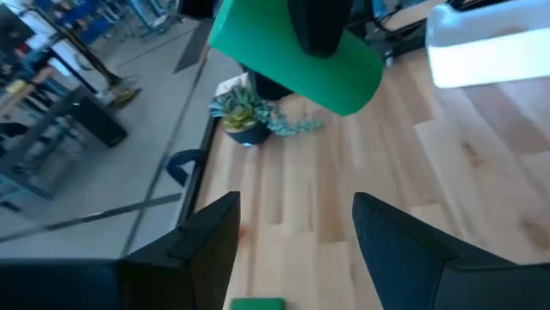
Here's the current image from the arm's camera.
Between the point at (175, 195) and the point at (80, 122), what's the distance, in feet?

Approximately 5.3 ft

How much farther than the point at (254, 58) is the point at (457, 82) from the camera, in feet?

Approximately 1.2 ft

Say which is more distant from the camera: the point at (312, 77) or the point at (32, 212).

The point at (32, 212)

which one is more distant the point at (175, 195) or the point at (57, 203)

The point at (57, 203)

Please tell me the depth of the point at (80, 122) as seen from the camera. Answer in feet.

Approximately 9.4 ft

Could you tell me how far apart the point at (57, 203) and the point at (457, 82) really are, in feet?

Approximately 11.4 ft

